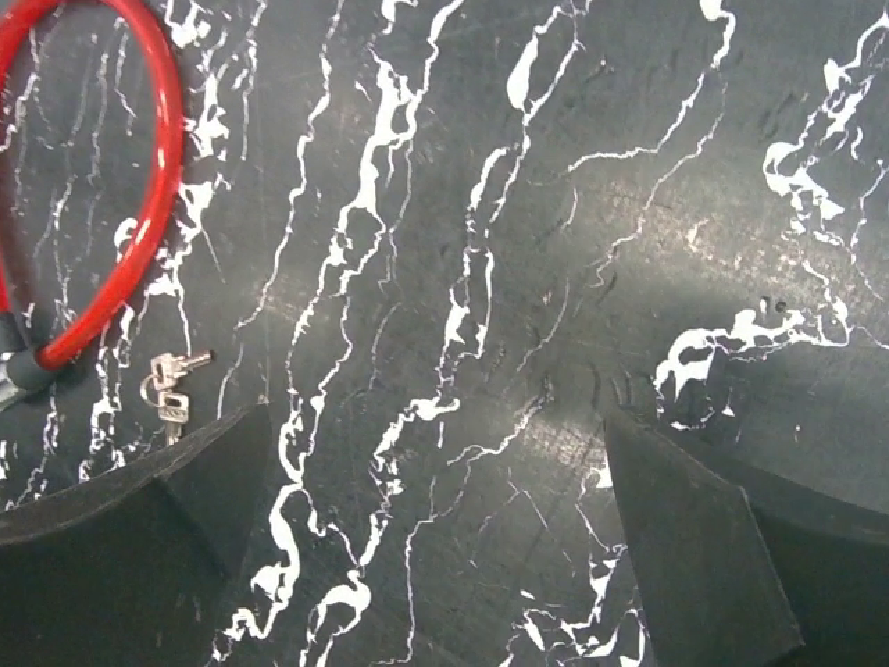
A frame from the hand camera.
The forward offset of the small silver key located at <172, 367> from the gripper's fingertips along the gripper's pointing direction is 11.2 centimeters.
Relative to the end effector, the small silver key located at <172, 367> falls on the left.
